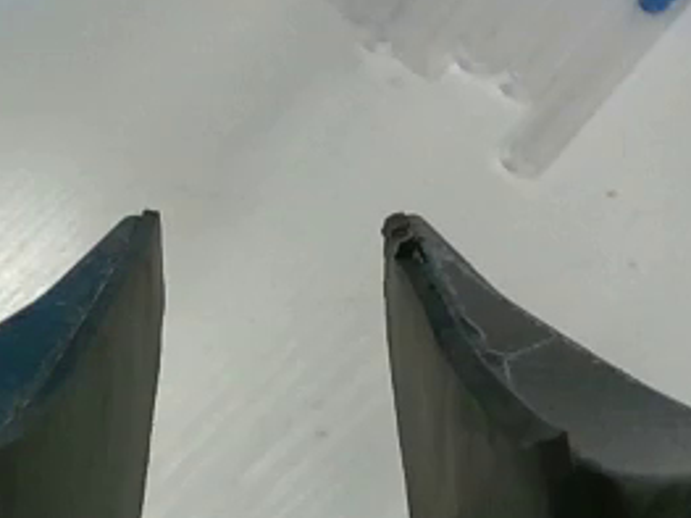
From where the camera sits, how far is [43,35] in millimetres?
302

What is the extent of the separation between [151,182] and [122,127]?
19 mm

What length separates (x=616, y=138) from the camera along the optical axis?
30.3 centimetres

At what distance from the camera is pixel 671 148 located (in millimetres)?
303

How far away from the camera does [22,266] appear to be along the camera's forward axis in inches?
11.57

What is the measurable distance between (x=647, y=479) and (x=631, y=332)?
0.26 metres

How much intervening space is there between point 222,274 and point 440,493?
198mm

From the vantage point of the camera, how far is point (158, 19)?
0.996 ft

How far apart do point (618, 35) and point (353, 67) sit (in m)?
0.08

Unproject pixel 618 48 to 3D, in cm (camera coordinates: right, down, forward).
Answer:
(8.2, -6.3, 30.6)

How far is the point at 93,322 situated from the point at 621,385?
0.162 ft

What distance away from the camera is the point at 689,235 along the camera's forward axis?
300mm

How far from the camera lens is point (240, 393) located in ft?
0.96

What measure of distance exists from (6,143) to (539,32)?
6.41 inches

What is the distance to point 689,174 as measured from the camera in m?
0.30

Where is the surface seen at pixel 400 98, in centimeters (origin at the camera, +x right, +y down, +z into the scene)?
(1.6, -4.8, 30.3)

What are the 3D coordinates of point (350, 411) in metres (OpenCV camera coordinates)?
(0.001, 0.041, 0.292)

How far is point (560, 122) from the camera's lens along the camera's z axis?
303 millimetres
